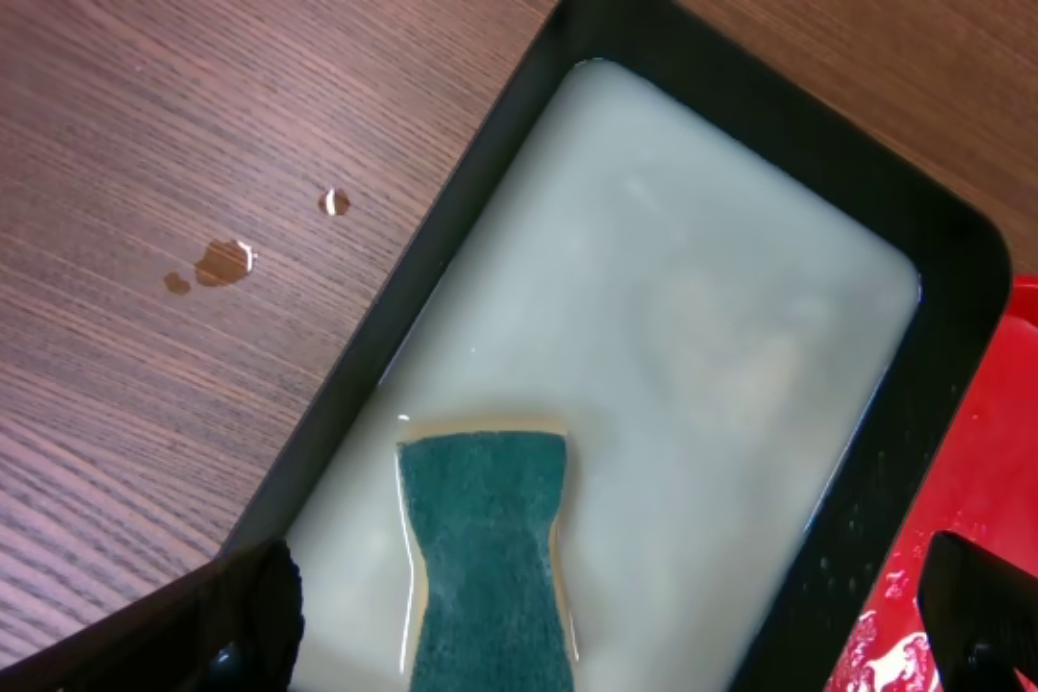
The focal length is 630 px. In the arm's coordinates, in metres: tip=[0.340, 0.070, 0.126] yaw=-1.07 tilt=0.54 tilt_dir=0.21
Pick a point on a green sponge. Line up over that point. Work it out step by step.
Green sponge: at (483, 473)
Spot straight below the gripper: (549, 473)
Error right in the image ≈ -0.021 m
Error up in the image ≈ 0.000 m
Image right, in the arm's axes = (cos(yaw), sin(yaw)) = (cos(-1.07), sin(-1.07)) = (0.480, -0.877)
Image up, in the arm's axes = (-sin(yaw), cos(yaw)) = (0.877, 0.480)
Move = error right * image right + error up * image up = -0.021 * (0.480, -0.877) + 0.000 * (0.877, 0.480) = (-0.010, 0.018) m
New position = tip + move = (0.340, 0.070) + (-0.010, 0.018) = (0.330, 0.088) m
Length of the move = sqrt((-0.010)^2 + 0.018^2) = 0.021 m
Lined up to begin with (within 0.02 m)? 0.021 >= 0.02, so no
